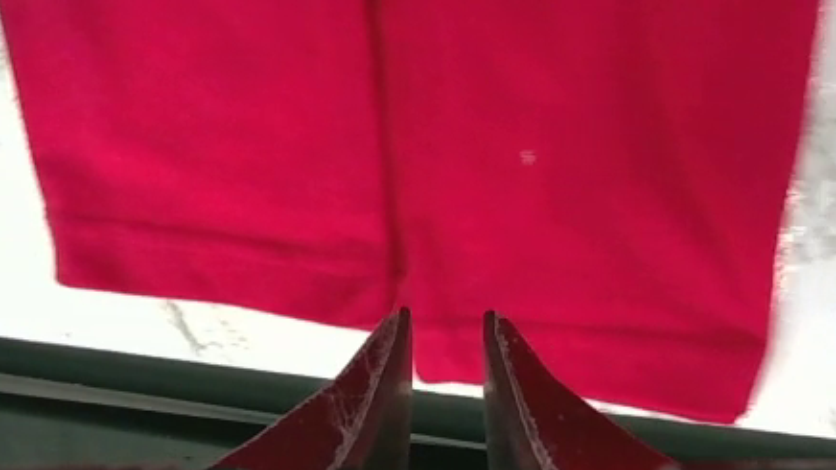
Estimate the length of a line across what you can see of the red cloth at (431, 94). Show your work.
Physical size ≈ 22.4 cm
Opposite edges: (20, 94), (804, 94)
Size in pixels = 804 - 20 = 784 px
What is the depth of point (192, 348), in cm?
26.2
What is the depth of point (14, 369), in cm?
29.3
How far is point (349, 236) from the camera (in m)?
0.217
